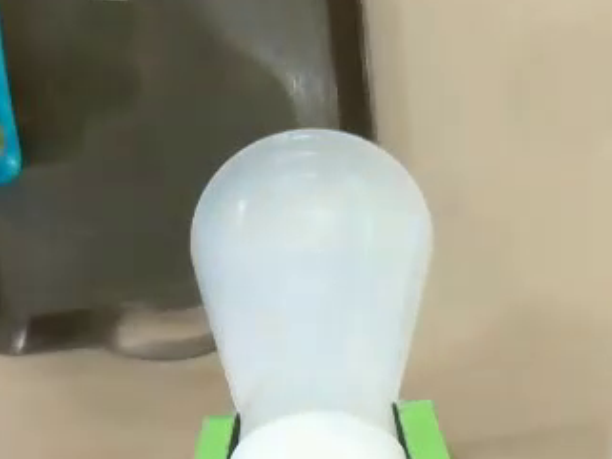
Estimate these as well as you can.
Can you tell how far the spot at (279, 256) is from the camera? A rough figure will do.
Roughly 0.18 m from the viewpoint.
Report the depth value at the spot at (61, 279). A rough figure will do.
I'd say 0.45 m.
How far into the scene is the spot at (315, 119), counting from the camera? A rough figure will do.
The spot at (315, 119) sits about 0.45 m away.
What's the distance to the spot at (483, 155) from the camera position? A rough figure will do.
It's about 0.48 m away.
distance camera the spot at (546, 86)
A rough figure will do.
About 0.47 m from the camera.
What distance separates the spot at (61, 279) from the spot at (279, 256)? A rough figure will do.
My estimate is 0.32 m.
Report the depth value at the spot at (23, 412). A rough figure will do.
Close to 0.48 m.
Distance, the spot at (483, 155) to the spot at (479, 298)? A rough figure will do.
Around 0.11 m.
